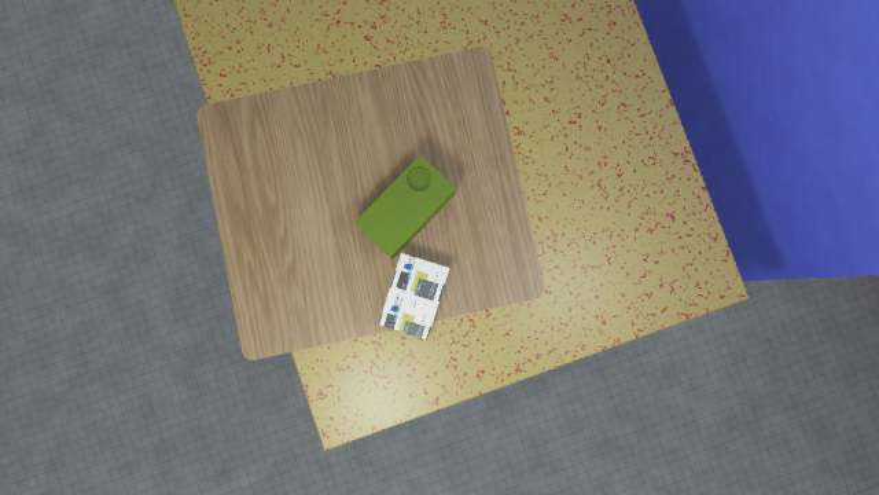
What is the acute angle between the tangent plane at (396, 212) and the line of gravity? 90 deg
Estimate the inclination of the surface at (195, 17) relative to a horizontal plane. 0 deg
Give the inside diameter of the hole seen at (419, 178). 3 cm
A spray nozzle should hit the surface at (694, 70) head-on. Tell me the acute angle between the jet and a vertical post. 90 deg
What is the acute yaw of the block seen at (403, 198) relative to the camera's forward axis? 46 deg
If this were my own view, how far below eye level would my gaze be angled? 86 deg
